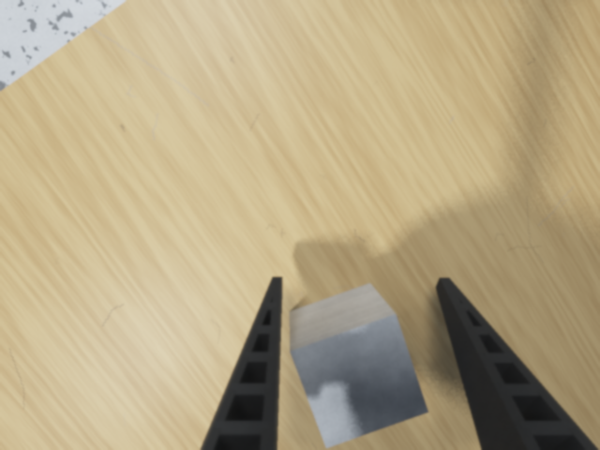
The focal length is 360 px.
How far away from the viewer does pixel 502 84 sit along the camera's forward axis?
15.9 centimetres

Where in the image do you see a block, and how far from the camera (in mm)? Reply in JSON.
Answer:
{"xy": [353, 365], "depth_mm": 129}

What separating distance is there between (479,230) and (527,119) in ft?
0.18

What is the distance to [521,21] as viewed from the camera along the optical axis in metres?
0.16

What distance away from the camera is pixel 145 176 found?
159 mm

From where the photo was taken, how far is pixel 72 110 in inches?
6.08

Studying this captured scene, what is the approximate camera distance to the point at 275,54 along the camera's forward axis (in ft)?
0.51

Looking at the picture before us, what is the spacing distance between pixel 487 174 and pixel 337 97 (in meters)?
0.08

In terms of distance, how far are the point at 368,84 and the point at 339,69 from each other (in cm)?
1.4

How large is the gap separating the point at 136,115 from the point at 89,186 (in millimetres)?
38

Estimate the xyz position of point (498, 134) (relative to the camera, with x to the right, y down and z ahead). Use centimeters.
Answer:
(9.0, -4.1, 16.1)

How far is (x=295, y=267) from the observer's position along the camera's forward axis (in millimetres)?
165

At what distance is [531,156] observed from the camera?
163 mm

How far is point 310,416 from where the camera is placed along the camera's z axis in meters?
0.17

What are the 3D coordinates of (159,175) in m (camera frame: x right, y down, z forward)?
(-0.062, -0.022, 0.159)
